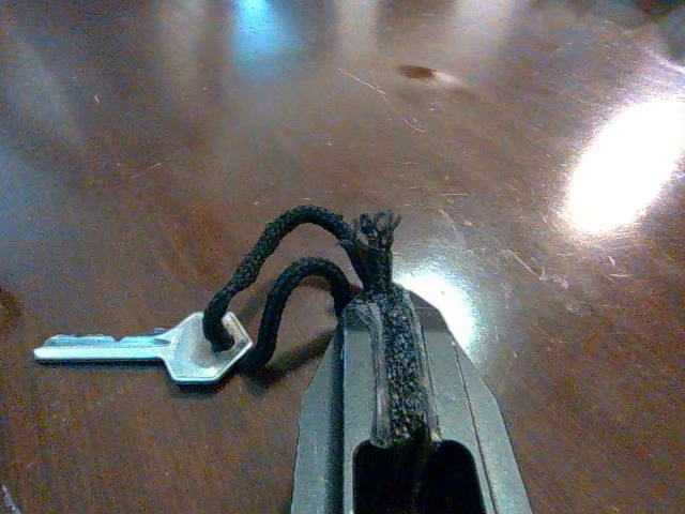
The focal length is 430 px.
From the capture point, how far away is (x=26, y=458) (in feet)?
0.306

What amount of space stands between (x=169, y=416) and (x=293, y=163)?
4.07 inches

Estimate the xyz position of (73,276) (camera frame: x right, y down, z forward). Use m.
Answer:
(-0.080, 0.008, 0.126)

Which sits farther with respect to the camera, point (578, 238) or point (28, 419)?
point (578, 238)

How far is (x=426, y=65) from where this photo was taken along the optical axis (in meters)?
0.241

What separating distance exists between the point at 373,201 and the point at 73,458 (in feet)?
0.376

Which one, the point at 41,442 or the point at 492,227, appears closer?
the point at 41,442

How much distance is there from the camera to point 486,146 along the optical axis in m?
0.189

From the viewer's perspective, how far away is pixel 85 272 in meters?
0.128

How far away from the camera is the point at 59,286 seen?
0.124 metres

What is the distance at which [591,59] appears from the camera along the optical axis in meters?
0.259

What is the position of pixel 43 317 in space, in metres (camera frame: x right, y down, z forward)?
(-0.082, 0.018, 0.116)

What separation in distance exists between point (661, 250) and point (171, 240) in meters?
0.163

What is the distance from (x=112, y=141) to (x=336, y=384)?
0.494 ft

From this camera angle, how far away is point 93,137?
17.4 cm

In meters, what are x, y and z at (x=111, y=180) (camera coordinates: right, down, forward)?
(-0.085, -0.026, 0.157)

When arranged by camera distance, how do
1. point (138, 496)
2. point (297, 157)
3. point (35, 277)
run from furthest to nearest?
point (297, 157)
point (35, 277)
point (138, 496)

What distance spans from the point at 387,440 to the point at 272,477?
0.132 feet

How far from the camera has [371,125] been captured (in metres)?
0.194

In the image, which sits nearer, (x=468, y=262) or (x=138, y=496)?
(x=138, y=496)

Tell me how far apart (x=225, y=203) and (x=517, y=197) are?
109mm

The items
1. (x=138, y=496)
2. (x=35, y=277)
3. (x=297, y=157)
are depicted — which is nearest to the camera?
(x=138, y=496)

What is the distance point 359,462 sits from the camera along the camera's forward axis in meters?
0.065
